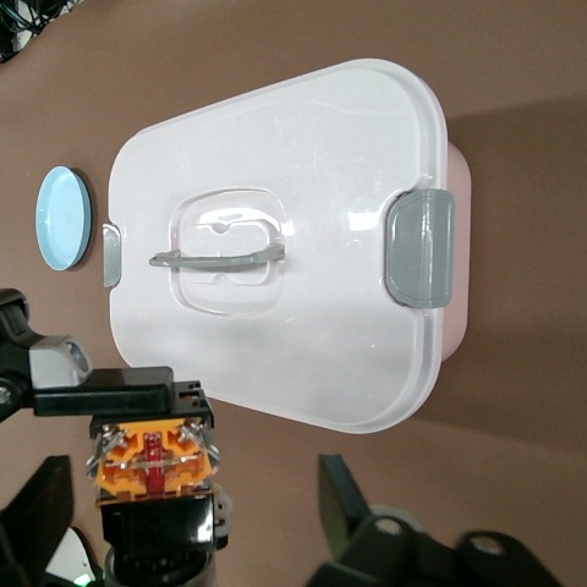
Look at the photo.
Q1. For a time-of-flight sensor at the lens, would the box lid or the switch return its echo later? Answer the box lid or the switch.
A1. the box lid

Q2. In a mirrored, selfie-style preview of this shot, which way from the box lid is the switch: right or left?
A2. right

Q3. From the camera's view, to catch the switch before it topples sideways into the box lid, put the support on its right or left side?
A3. right

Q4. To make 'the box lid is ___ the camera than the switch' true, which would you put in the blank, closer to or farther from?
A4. farther from

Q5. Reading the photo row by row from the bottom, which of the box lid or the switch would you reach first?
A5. the switch

